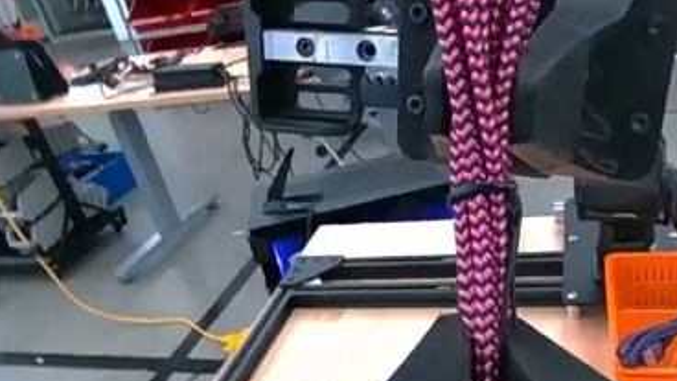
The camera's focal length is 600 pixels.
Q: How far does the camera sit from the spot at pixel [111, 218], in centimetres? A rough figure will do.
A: Its depth is about 348 cm.
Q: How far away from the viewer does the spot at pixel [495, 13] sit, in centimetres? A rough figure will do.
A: The depth is 9 cm.
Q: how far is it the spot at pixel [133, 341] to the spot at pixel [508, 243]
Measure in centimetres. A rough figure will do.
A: Around 253 cm.
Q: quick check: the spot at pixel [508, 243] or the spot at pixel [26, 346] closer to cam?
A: That would be the spot at pixel [508, 243].
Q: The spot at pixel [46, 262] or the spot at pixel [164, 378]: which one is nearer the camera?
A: The spot at pixel [164, 378] is nearer.
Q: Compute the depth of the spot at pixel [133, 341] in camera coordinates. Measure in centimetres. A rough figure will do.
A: It's roughly 242 cm from the lens.
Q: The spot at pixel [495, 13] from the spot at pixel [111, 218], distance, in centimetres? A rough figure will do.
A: Best guess: 361 cm.
